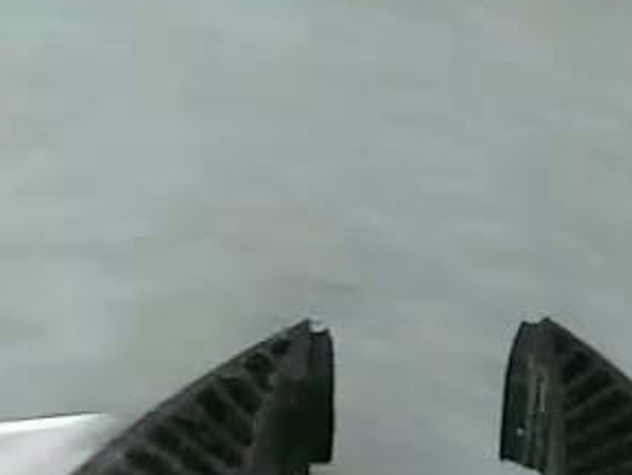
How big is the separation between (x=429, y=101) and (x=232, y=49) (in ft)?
0.278

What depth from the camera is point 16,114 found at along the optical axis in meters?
0.411

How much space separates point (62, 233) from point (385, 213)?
0.407 feet

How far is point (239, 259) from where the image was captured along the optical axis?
1.238ft

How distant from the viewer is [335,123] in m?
0.392

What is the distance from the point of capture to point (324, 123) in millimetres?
392

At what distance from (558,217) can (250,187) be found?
0.389 ft

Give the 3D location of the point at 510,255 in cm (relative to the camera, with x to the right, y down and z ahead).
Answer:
(7.2, 0.7, 36.4)

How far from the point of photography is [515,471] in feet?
1.106

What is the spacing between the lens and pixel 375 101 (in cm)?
39.2

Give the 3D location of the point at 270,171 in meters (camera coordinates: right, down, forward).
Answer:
(-0.018, -0.026, 0.388)

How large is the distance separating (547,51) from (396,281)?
0.113 meters

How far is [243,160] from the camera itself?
0.391 meters

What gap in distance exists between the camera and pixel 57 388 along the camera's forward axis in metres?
0.369

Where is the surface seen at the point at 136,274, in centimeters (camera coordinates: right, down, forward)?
(-6.7, 1.4, 38.1)

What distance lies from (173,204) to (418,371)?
115mm

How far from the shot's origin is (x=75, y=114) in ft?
1.338

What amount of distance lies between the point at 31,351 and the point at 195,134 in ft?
0.333
